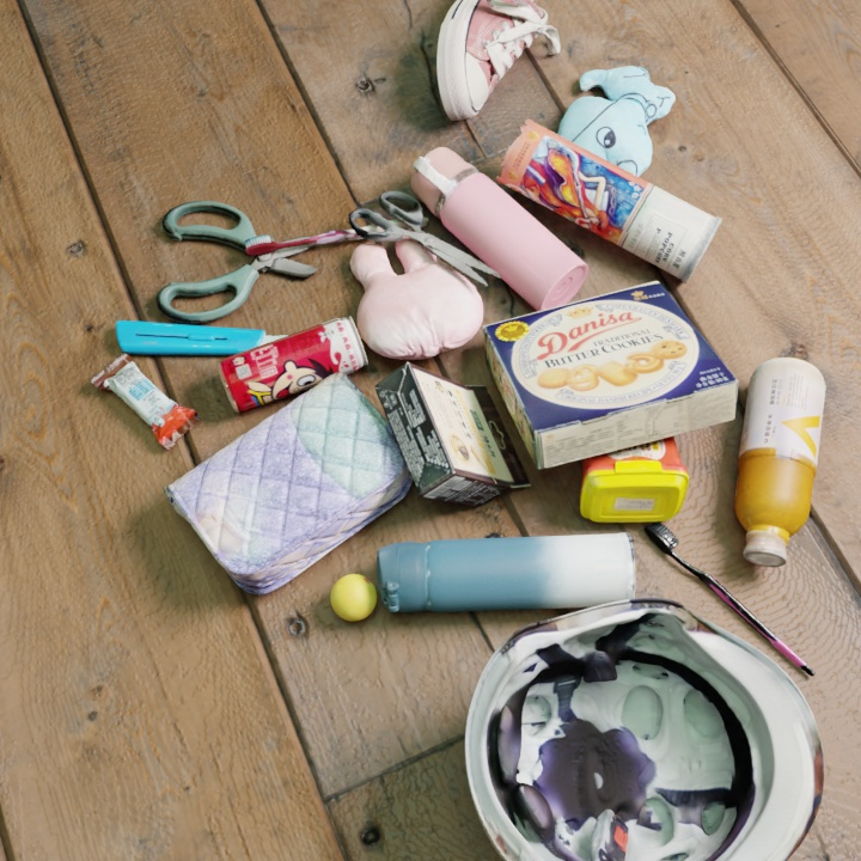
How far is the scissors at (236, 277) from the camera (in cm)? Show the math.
Edges: (157, 303), (316, 270)
Physical size across the line of sight ≈ 16.3 cm
Size in pixels = sqrt((316 - 157)^2 + (303 - 270)^2) = 162 px
Focal length ≈ 1100 px
Depth = focal length * physical size / size in pixels = 1100 * 16.3 / 162 = 110.7 cm
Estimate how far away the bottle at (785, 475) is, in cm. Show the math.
Edges: (791, 357), (764, 566)
Physical size across the line of sight ≈ 18.9 cm
Size in pixels = sqrt((791 - 764)^2 + (566 - 357)^2) = 211 px
Depth = focal length * physical size / size in pixels = 1100 * 18.9 / 211 = 98.5 cm
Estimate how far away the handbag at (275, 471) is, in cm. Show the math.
Edges: (206, 546), (386, 421)
Physical size across the line of sight ≈ 19.4 cm
Size in pixels = sqrt((386 - 206)^2 + (546 - 421)^2) = 219 px
Depth = focal length * physical size / size in pixels = 1100 * 19.4 / 219 = 97.4 cm
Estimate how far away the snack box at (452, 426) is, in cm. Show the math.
Edges: (409, 362), (473, 506)
Physical size across the line of sight ≈ 14.1 cm
Size in pixels = sqrt((473 - 409)^2 + (506 - 362)^2) = 158 px
Depth = focal length * physical size / size in pixels = 1100 * 14.1 / 158 = 98.2 cm
